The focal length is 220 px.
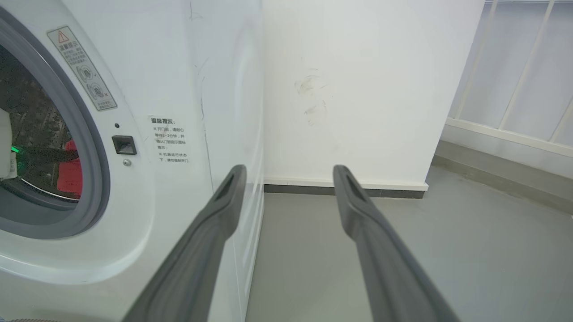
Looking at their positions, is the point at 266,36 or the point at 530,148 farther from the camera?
the point at 530,148

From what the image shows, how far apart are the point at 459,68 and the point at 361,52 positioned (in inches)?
13.61

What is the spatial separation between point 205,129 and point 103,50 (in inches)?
4.20

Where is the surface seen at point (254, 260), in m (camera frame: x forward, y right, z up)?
(0.670, -0.094, -0.309)

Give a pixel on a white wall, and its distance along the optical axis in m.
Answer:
(358, 89), 0.787 m

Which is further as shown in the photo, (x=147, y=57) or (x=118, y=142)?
(x=118, y=142)

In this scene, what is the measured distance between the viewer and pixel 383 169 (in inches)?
35.86

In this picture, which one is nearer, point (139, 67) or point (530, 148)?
point (139, 67)

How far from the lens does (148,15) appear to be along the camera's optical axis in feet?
0.564

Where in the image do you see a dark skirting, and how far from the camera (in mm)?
(319, 191), 968 mm

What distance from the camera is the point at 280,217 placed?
0.852 meters

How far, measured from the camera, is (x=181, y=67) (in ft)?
0.621

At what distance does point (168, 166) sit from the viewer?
23.4cm

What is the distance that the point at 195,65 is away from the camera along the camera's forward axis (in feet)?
0.633

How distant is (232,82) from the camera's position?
0.316m

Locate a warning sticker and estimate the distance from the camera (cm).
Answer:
(82, 69), 21.0 cm

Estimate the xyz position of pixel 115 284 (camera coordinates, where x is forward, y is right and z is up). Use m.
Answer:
(0.338, -0.270, -0.200)

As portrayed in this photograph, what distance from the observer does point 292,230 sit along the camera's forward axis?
31.35 inches

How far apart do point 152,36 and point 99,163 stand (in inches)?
6.92

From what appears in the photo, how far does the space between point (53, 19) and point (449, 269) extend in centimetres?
96.8
